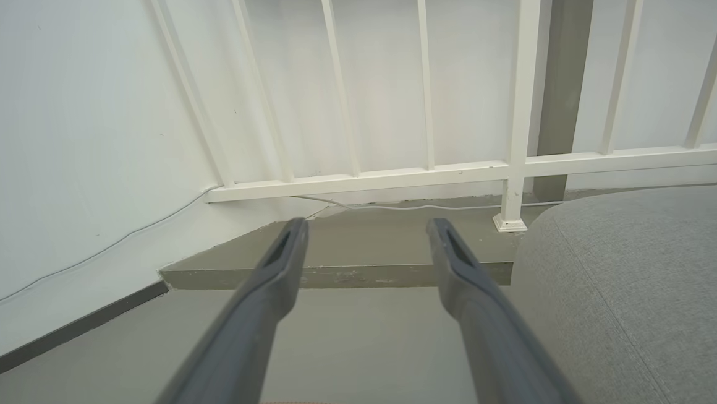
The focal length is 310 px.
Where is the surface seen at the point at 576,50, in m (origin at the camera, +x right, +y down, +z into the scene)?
(0.540, -0.374, 0.730)

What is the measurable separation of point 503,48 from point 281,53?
0.630 m

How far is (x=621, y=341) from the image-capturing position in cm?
24.9

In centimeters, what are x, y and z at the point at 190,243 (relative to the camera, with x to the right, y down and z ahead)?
(-50.8, 12.7, 90.9)

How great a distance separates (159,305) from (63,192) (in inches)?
15.09

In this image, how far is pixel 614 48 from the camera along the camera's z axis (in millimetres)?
715

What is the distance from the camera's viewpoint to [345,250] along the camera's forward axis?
82.6 cm

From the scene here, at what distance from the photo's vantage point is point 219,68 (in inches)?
31.93

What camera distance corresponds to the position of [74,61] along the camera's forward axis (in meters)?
0.635

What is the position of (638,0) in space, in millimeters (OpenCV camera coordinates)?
(522, -375, 533)

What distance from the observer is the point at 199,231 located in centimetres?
91.3

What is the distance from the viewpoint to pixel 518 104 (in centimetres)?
64.9

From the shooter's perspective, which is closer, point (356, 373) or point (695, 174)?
point (356, 373)

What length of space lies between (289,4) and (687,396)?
1.032 metres

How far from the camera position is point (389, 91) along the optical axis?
0.919m

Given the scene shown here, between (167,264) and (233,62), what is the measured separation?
0.618m

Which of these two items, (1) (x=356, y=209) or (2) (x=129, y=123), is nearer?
(2) (x=129, y=123)

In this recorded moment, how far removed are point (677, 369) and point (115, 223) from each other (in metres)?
1.043

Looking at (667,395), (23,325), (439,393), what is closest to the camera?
(667,395)

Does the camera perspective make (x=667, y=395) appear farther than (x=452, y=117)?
No

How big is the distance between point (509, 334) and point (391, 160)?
975 mm

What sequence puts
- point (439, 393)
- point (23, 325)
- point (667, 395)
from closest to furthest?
point (667, 395), point (439, 393), point (23, 325)

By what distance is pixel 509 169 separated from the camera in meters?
0.713
